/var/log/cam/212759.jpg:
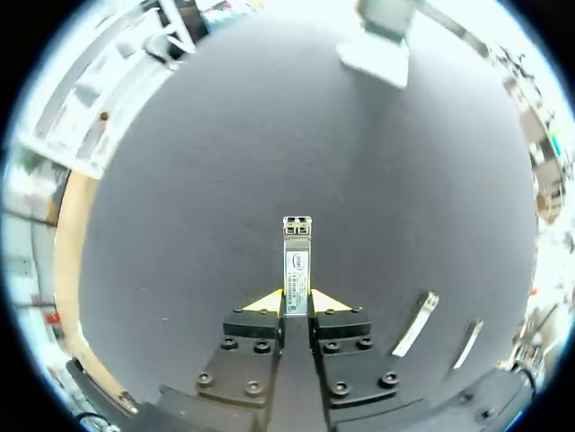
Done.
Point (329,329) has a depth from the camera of 3.1 inches.
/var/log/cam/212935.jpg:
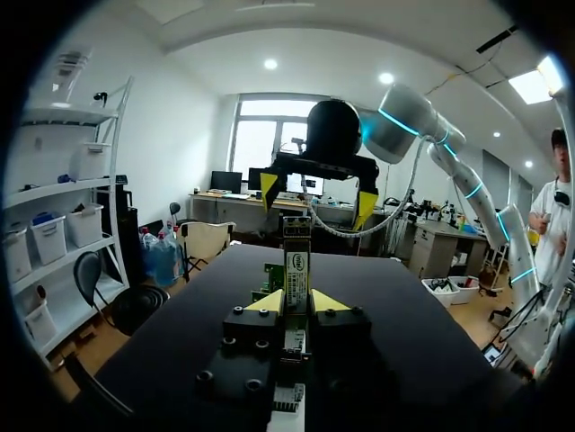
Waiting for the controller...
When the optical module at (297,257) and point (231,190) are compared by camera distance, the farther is point (231,190).
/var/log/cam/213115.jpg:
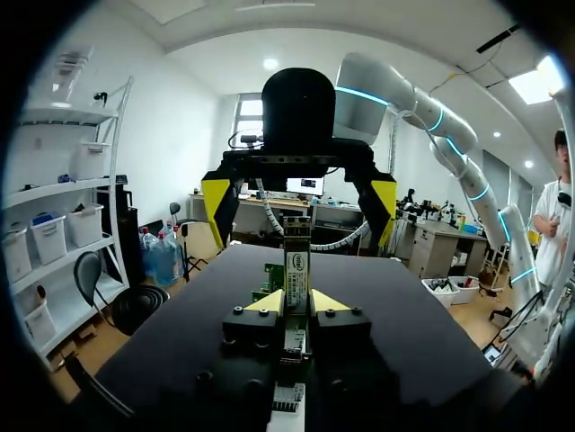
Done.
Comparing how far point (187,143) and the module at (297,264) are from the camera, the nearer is the module at (297,264).
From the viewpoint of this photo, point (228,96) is 113.8 inches away.
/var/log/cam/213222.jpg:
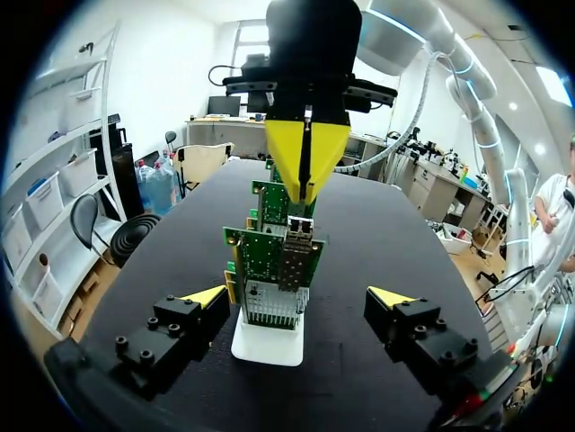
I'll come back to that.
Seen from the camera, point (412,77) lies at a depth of 75.8 inches.
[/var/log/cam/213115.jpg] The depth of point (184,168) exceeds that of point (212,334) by 84.0 inches.
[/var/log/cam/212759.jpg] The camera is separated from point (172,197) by 5.1 inches.
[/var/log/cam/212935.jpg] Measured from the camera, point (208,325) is 11.2 inches away.
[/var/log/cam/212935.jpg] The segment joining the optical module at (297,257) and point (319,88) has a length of 122.3 inches.
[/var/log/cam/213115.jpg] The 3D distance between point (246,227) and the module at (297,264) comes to 127.3 inches.
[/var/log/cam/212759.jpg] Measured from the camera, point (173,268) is 4.8 inches away.
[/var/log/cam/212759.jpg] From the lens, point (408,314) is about 4.5 inches away.
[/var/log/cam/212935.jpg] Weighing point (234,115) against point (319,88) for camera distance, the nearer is point (319,88).
